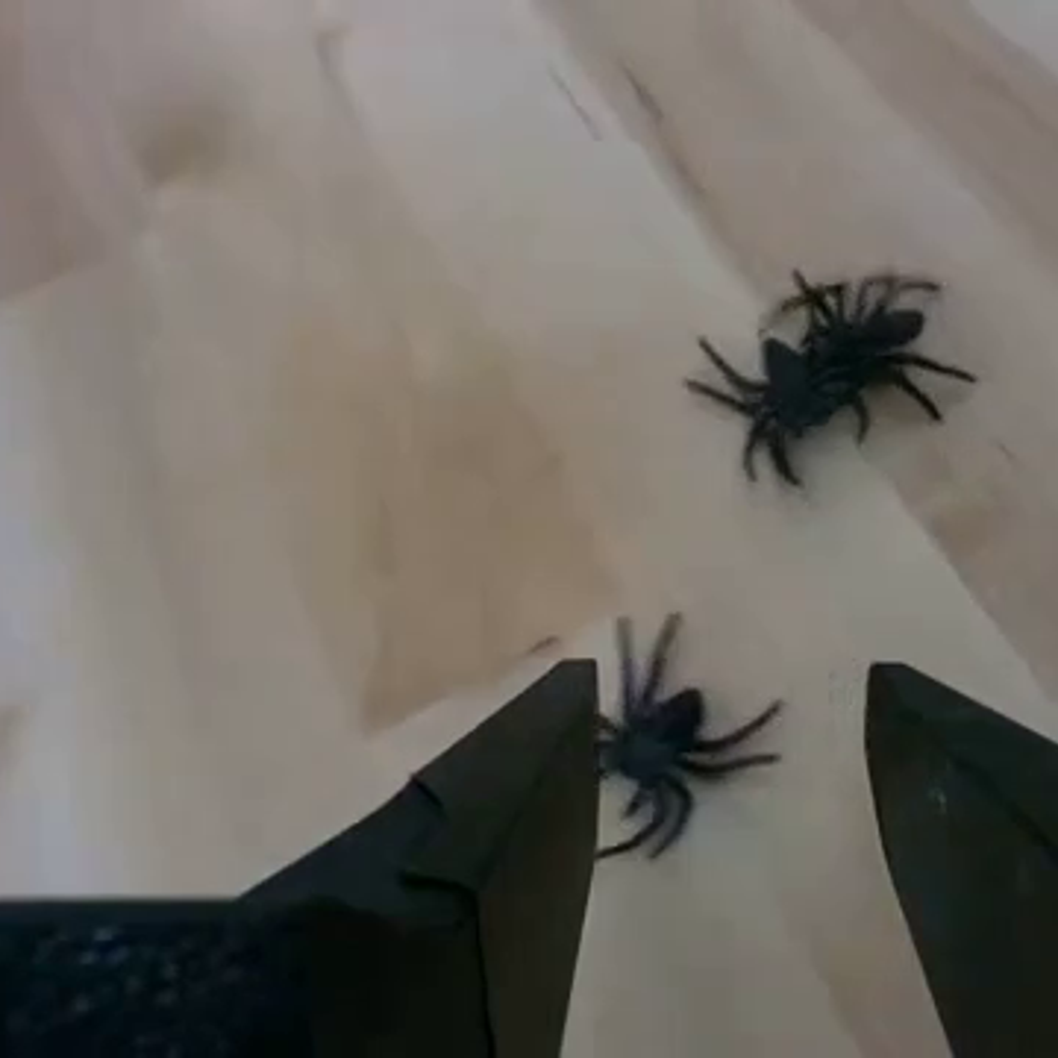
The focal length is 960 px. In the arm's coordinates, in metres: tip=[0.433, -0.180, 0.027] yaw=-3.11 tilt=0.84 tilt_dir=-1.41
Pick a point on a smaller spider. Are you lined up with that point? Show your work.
Smaller spider: at (674, 733)
Spot straight below the gripper: (749, 760)
Gap right in the picture ≈ -0.011 m
Gap up in the picture ≈ 0.004 m
Picture right, in the arm's axes = (cos(yaw), sin(yaw)) = (cos(-3.11), sin(-3.11)) = (-1.000, -0.032)
Picture up, in the arm's axes = (-sin(yaw), cos(yaw)) = (0.032, -1.000)
Move = gap right × picture right + gap up × picture up = -0.011 × (-1.000, -0.032) + 0.004 × (0.032, -1.000) = (0.011, -0.004) m
Target = tip + move = (0.433, -0.180) + (0.011, -0.004) = (0.444, -0.184) m
Distance to move = √(0.011² + (-0.004)²) = 0.012 m
Lined up (within 0.02 m)? 0.012 < 0.02, so yes
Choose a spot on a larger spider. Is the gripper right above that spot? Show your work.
Larger spider: at (833, 360)
Spot straight below the gripper: (749, 760)
Gap right in the picture ≈ 0.017 m
Gap up in the picture ≈ 0.062 m
Picture right, in the arm's axes = (cos(yaw), sin(yaw)) = (cos(-3.11), sin(-3.11)) = (-1.000, -0.032)
Picture up, in the arm's axes = (-sin(yaw), cos(yaw)) = (0.032, -1.000)
Move = gap right × picture right + gap up × picture up = 0.017 × (-1.000, -0.032) + 0.062 × (0.032, -1.000) = (-0.015, -0.063) m
Target = tip + move = (0.433, -0.180) + (-0.015, -0.063) = (0.418, -0.243) m
Distance to move = √((-0.015)² + (-0.063)²) = 0.065 m
Lined up (within 0.02 m)? 0.065 ≥ 0.02, so no
